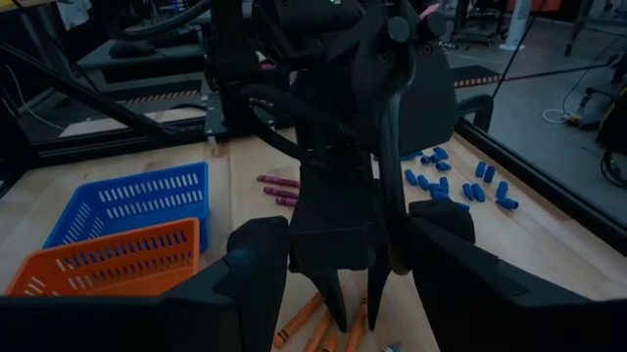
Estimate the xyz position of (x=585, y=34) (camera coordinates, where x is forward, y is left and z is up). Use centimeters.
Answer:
(403.1, -342.8, 182.4)

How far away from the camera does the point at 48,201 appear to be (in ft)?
1.488

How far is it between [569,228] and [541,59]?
12.921 ft

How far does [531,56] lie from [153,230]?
14.036 ft

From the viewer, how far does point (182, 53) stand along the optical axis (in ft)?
2.943

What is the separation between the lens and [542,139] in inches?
82.49

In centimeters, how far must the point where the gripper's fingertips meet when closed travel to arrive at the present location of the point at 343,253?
7.7

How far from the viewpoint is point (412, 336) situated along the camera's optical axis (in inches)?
10.47

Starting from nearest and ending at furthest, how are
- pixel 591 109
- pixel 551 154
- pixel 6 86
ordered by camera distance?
pixel 551 154
pixel 591 109
pixel 6 86

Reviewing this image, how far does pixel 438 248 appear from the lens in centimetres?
8.2

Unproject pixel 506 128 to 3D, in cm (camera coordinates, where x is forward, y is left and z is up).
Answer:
(225.7, -134.7, 34.6)

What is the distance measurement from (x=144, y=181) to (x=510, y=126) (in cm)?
248.9

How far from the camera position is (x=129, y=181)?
15.46 inches

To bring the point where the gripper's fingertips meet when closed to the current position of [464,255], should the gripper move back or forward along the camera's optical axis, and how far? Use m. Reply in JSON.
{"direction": "back", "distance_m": 0.034}

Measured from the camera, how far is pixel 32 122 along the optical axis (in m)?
2.676

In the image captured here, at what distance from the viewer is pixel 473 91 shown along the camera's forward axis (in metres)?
2.870

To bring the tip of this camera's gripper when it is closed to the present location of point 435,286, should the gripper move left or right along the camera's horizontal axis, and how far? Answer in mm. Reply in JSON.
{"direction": "right", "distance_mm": 21}

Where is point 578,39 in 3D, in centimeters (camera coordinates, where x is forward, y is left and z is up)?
(386.3, -320.3, 168.8)

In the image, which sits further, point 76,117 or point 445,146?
point 76,117

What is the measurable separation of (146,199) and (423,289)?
0.402 m

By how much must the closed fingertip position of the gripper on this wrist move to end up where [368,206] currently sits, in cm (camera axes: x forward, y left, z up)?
(8.6, -2.1, 0.0)

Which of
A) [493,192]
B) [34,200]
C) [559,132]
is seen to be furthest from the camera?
[559,132]

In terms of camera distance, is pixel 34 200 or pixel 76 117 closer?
pixel 34 200

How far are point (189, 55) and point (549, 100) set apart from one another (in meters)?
2.844

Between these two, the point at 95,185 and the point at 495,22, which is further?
the point at 495,22

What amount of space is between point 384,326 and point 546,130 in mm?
2490

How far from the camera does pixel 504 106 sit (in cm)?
256.3
